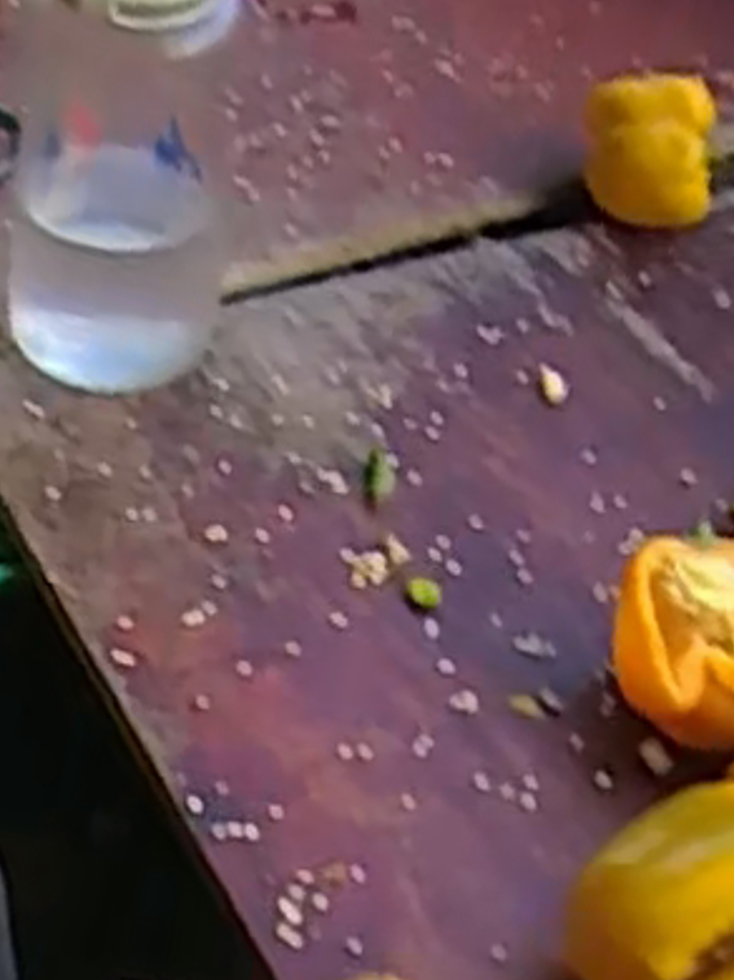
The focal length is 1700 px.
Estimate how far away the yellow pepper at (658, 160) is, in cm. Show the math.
Edge pixels: (649, 73), (649, 228)
Physical size ≈ 8.1 cm
Apparent size = 228 - 73 = 155 px
Depth = focal length · physical size / apparent size = 1700 · 8.1 / 155 = 88.8 cm
